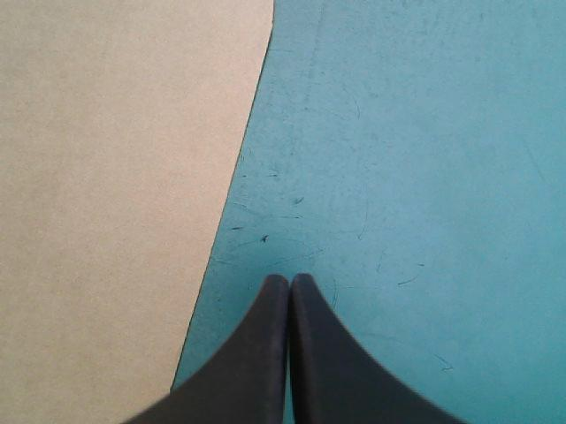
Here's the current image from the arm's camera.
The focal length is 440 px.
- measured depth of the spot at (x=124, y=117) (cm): 28.6
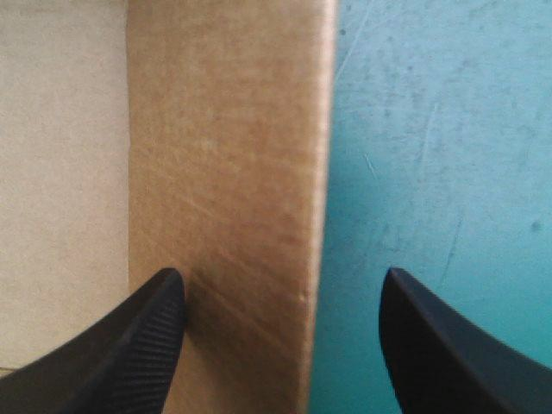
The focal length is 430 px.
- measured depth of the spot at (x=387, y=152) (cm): 18.6
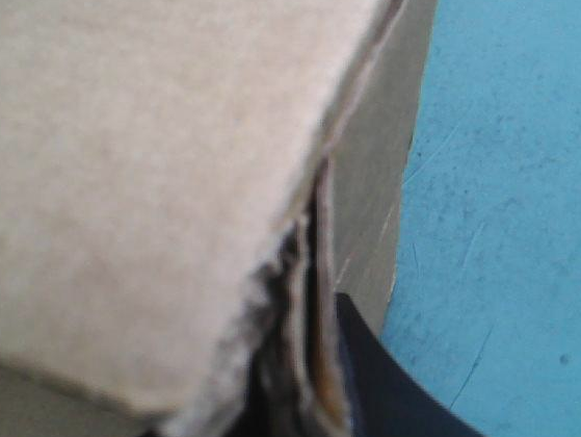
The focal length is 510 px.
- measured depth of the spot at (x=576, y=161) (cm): 26.7
